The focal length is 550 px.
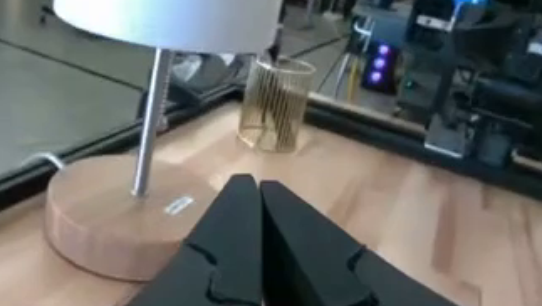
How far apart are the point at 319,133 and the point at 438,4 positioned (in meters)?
0.195

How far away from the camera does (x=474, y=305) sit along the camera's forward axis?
36.9cm

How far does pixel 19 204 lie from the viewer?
1.153ft

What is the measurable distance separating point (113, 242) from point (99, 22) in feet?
0.419

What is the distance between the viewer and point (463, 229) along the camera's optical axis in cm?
44.7

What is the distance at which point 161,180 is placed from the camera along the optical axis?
37.9cm

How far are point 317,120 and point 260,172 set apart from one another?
159mm

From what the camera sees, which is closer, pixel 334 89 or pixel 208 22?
pixel 208 22

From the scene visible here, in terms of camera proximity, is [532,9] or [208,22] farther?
[532,9]

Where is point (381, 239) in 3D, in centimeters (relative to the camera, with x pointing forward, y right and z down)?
(41.0, 7.8, 6.2)

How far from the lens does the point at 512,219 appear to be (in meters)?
0.479

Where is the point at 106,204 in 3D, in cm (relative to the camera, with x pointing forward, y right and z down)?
(34.3, -10.6, 3.3)

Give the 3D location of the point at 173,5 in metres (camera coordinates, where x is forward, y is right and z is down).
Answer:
(0.293, -0.054, -0.082)

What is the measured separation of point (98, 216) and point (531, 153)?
1.513 feet

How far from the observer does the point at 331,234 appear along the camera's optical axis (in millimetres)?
83

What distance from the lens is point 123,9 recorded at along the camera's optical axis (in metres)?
0.291

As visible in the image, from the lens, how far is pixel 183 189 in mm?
378

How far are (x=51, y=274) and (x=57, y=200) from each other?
0.053m

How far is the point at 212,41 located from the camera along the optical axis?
309mm

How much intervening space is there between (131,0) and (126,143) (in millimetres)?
208
